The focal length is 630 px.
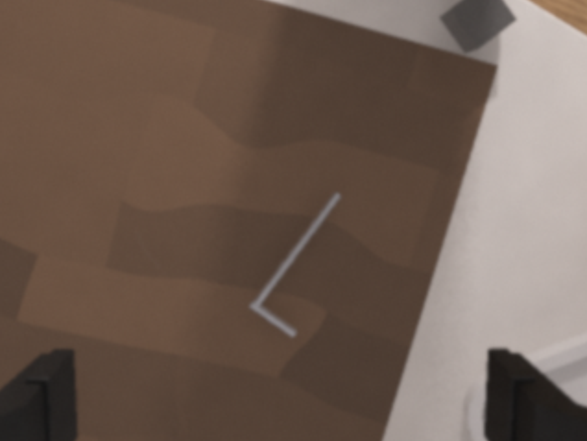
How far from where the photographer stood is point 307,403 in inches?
14.27

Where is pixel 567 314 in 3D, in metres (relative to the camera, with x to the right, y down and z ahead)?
(0.153, 0.052, 0.357)

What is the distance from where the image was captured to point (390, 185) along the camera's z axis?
0.34m

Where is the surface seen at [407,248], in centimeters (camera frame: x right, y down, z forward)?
(6.2, 1.5, 34.8)

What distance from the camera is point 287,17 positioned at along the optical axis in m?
0.33

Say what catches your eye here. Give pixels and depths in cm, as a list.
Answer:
- hex key (287, 264): 34.4 cm
- cube (479, 17): 30.5 cm

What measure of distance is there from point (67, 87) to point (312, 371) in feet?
0.67

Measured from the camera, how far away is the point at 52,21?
0.32 metres

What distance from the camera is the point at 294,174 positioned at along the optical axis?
34.0cm

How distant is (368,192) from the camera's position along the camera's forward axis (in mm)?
342

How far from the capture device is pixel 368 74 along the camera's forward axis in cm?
33.2

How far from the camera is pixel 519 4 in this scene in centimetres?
32.7
